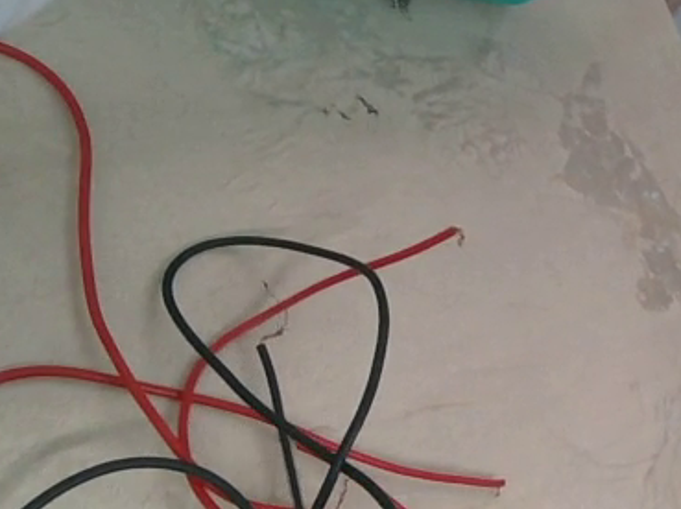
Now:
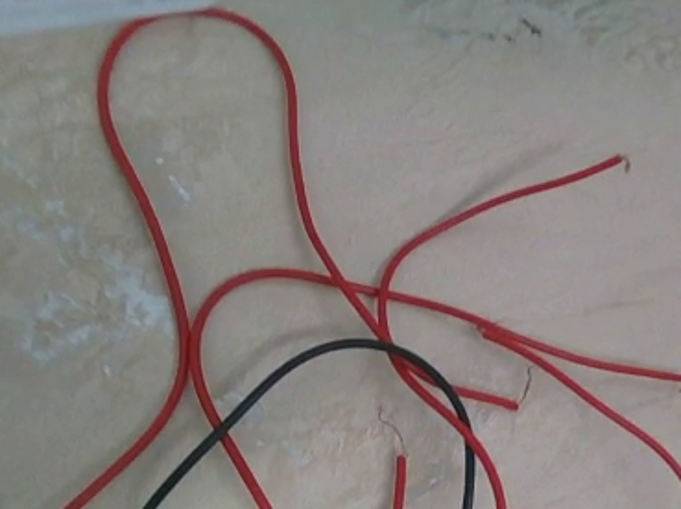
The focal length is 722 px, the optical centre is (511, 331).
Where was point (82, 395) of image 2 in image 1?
out of view
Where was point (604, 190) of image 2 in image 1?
[432, 284]
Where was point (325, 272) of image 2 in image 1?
[111, 369]
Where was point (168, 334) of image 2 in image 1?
out of view
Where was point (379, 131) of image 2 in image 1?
[190, 205]
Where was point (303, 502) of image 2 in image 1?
out of view
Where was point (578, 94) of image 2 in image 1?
[412, 182]
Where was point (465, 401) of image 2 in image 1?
out of view
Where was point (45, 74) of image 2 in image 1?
out of view
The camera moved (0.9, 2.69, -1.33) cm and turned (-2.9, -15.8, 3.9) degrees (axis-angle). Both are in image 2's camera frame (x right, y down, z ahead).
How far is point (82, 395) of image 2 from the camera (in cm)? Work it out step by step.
Match in image 1: out of view, so can't triangulate
Depth by eye ~ 21.2 cm
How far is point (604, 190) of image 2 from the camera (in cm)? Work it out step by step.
Match in image 1: (432, 284)
Lens distortion: small
Corrected for the turn = (432, 284) rotated by (2.9, 15.8, -3.9) degrees = (628, 245)
Parallax in y = 245 - 190 = 55 px
Pixels from centre = 245 - 331 = -86 px
Depth = (focal length * move down - pixels from centre * move ahead) / parallax = (722 * 2.69 - (-86) * (-1.33)) / 55 = (1942.18 - 114.38) / 55 = 1827.8 / 55 = 33.2 cm
